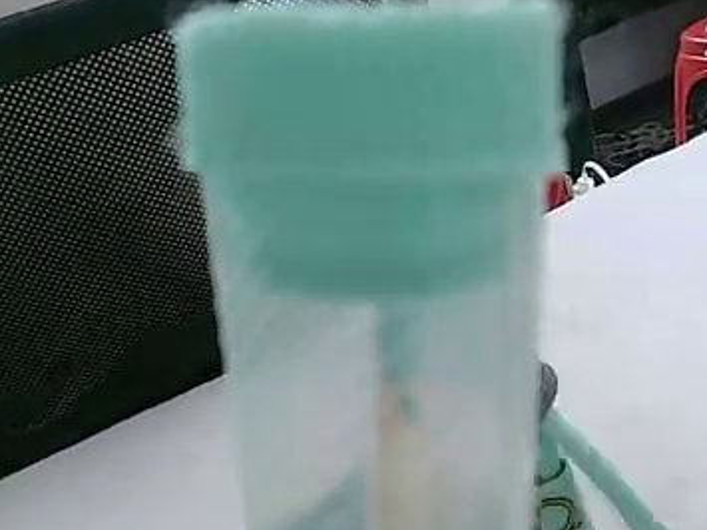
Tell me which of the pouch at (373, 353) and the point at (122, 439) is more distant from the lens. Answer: the point at (122, 439)
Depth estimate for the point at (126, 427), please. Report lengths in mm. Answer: 520 millimeters
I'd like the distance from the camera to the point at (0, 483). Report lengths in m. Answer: 0.513 meters
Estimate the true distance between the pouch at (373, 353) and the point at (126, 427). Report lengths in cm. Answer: 47.5 centimeters
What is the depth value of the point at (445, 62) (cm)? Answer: 6.4 centimeters
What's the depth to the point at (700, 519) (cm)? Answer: 30.6 centimeters
